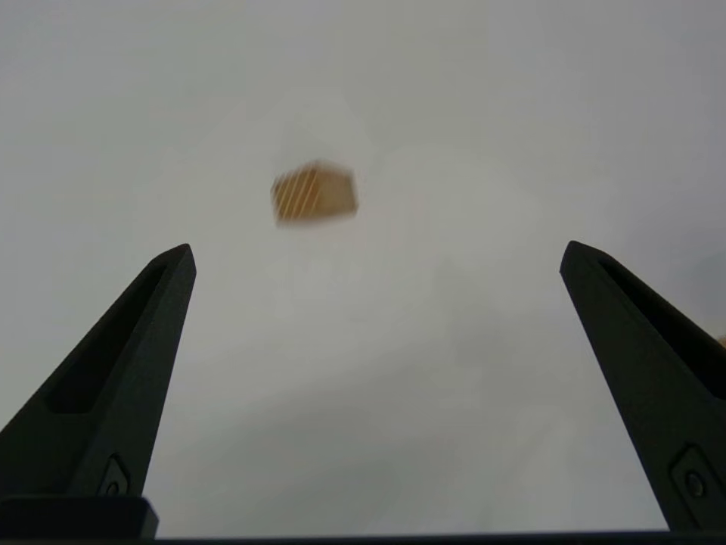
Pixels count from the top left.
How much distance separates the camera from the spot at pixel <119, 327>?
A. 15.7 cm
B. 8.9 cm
B
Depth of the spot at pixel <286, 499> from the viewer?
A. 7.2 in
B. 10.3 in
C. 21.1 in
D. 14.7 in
B
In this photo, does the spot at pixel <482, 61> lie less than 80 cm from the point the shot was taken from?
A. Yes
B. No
A
